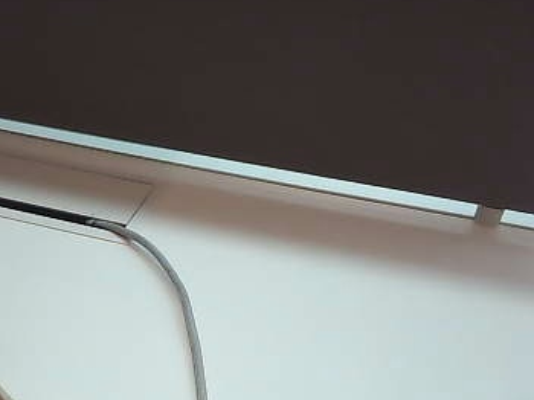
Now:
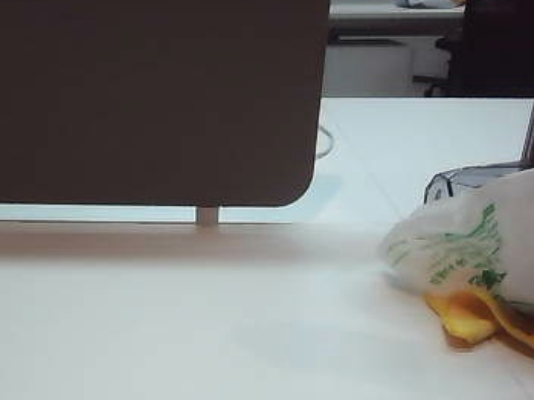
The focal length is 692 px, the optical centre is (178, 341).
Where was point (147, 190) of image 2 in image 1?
[431, 181]
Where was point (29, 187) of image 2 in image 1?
[307, 159]
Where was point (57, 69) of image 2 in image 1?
[370, 52]
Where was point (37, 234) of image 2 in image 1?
[304, 208]
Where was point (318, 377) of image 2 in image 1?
out of view
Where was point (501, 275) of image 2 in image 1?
out of view
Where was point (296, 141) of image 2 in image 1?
out of view
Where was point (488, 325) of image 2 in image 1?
out of view
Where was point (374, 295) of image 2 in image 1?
out of view
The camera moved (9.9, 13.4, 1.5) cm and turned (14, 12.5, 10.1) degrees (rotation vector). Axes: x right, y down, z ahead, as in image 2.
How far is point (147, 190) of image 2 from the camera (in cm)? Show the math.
In image 1: (431, 181)
Lens distortion: small
With the camera's turn undone = (431, 181) rotated by (-14, -12.5, -10.1) degrees = (251, 331)
Disparity in y = 331 - 190 = 141 px
Pixels from centre = 331 - 341 = -10 px
Depth = (focal length * move down - pixels from centre * move ahead) / disparity = (692 * 13.4 - (-10) * 1.5) / 141 = (9272.8 - (-15)) / 141 = 9287.8 / 141 = 65.9 cm
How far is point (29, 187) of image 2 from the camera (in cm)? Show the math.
In image 1: (307, 159)
Lens distortion: small
With the camera's turn undone = (307, 159) rotated by (-14, -12.5, -10.1) degrees = (135, 327)
Disparity in y = 327 - 187 = 140 px
Pixels from centre = 327 - 341 = -14 px
Depth = (focal length * move down - pixels from centre * move ahead) / disparity = (692 * 13.4 - (-14) * 1.5) / 140 = (9272.8 - (-21)) / 140 = 9293.8 / 140 = 66.4 cm
